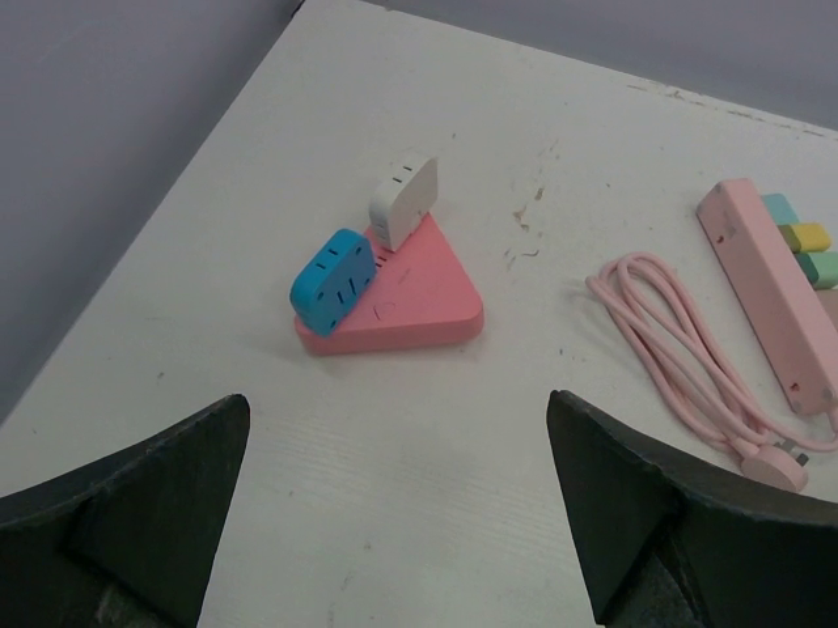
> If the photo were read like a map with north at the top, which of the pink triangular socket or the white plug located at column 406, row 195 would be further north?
the white plug
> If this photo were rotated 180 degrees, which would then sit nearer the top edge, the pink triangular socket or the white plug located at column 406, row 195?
the pink triangular socket
